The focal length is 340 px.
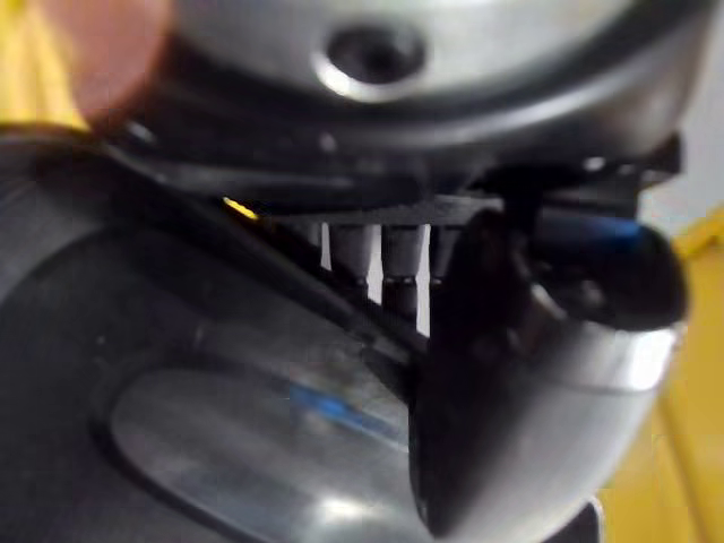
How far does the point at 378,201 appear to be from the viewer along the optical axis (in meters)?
0.06

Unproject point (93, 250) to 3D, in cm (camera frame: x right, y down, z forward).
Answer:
(-9.1, -1.3, 10.7)

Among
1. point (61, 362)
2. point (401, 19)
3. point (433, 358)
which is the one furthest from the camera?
point (61, 362)

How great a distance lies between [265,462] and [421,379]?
68 mm

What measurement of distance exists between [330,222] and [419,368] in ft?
0.15

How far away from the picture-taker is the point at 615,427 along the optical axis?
0.170 ft

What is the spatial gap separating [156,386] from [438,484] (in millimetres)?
98

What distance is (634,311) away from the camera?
0.05 metres

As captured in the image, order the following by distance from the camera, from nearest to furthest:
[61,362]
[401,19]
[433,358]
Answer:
[401,19] → [433,358] → [61,362]

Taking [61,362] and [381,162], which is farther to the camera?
[61,362]

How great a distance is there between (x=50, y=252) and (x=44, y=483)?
2.78 inches

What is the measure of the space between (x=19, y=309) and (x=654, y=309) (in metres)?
0.16

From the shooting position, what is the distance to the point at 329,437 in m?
0.12

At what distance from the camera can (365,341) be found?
0.313ft

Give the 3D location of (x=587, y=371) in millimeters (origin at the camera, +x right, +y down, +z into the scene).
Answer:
(29, 11, 47)

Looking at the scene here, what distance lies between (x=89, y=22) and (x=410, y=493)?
0.14 m

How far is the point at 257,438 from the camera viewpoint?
0.376 ft

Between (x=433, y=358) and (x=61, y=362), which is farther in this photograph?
(x=61, y=362)

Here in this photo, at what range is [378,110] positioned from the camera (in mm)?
47

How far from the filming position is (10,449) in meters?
0.10

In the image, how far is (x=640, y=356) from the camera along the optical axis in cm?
4.7

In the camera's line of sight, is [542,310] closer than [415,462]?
Yes

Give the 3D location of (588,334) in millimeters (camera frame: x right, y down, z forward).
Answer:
(28, 6, 45)
